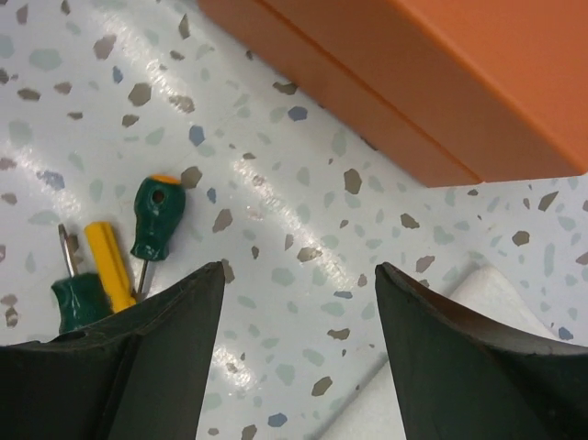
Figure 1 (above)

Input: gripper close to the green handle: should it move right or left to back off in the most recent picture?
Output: right
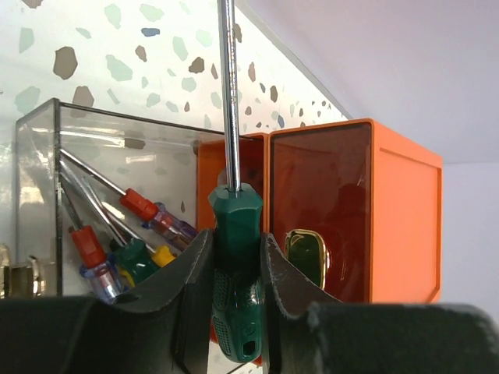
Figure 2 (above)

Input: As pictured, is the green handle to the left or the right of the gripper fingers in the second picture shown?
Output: left
